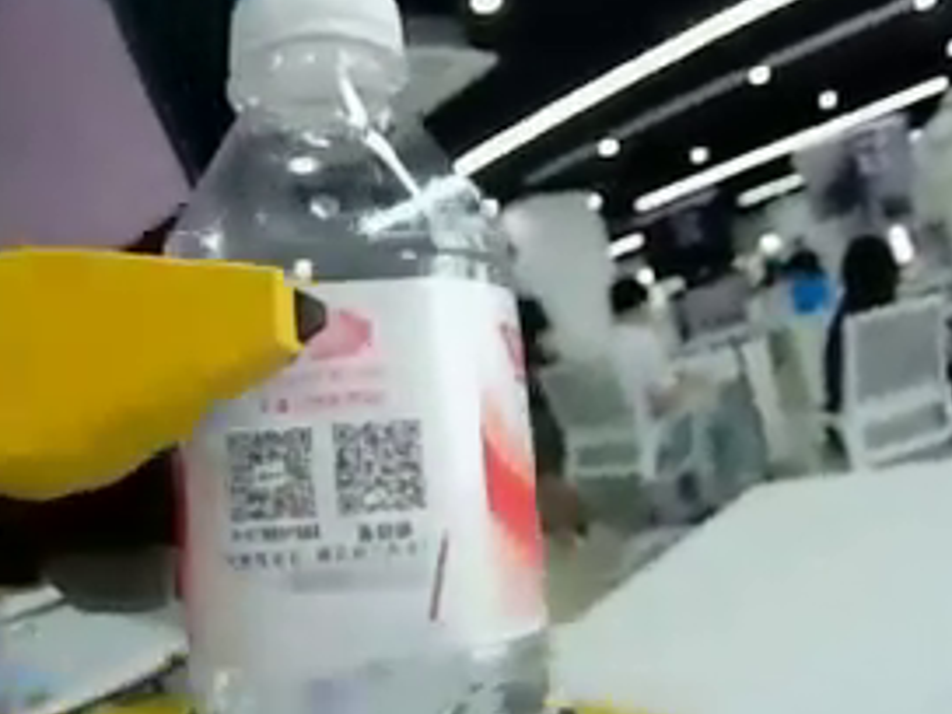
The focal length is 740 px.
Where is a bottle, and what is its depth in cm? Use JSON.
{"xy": [362, 575], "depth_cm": 8.5}
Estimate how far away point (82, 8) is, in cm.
58.0
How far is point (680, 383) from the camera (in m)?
3.385
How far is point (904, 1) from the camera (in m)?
3.603
